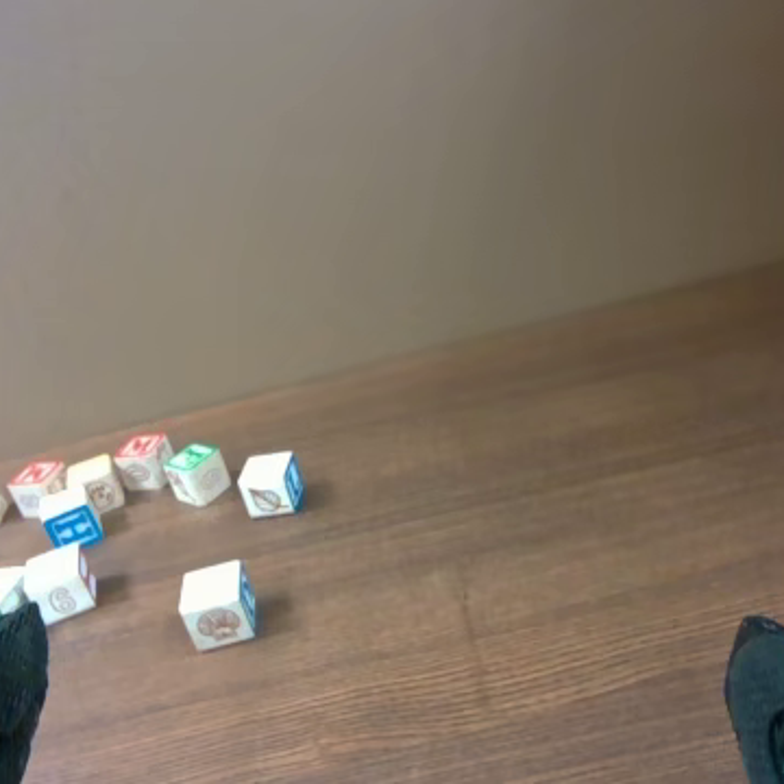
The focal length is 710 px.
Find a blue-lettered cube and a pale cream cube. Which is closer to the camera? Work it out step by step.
Blue-lettered cube: at (271, 478), depth ~ 44.3 cm
Pale cream cube: at (216, 608), depth ~ 34.7 cm
Compare the depths: 34.7 < 44.3
Answer: pale cream cube
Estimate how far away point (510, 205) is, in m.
0.596
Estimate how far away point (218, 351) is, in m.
0.613
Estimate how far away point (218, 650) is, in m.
0.357
